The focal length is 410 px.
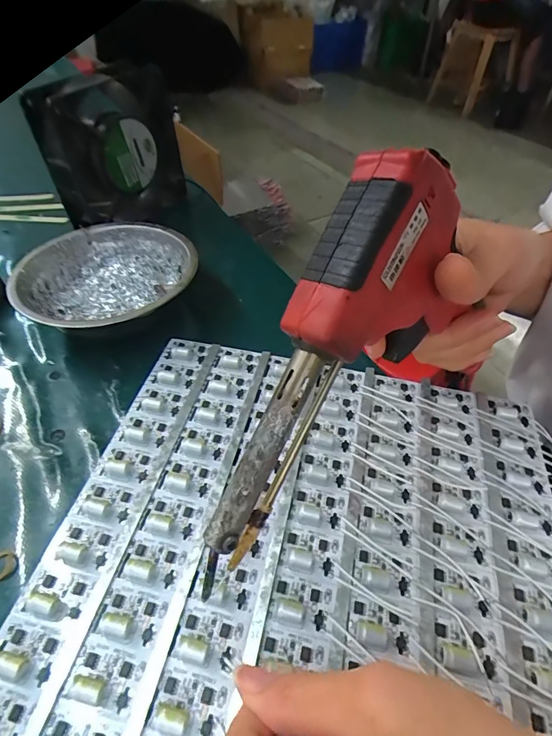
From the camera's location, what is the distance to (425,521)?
209 mm

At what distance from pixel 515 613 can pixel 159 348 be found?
25.2 centimetres

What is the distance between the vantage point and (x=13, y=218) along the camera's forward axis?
0.45 m

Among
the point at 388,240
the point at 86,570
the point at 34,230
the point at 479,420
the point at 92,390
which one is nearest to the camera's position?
the point at 388,240

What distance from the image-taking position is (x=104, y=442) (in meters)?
0.24

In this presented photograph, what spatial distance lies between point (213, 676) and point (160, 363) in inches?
7.16

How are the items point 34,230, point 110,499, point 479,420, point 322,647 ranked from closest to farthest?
point 322,647 < point 110,499 < point 479,420 < point 34,230

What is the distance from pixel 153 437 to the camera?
0.24 metres

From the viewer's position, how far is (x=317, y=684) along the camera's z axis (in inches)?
5.29

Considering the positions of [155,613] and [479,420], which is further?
[479,420]

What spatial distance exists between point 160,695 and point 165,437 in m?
0.12

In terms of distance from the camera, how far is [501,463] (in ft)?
0.76

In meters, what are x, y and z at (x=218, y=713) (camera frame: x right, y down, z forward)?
(-0.022, 0.134, 0.160)

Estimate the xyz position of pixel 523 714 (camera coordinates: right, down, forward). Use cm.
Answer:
(9.4, 13.2, 15.8)

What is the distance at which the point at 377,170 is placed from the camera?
0.15 metres

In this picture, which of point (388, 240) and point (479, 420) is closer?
point (388, 240)

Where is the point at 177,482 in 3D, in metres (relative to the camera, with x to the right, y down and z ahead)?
(-0.052, 0.060, 0.218)

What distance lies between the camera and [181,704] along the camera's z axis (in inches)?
6.38

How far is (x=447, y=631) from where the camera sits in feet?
0.58

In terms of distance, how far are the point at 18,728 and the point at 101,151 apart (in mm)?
389

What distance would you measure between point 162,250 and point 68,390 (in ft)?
0.45

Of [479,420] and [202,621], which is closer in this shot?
[202,621]

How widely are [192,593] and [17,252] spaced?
0.41m
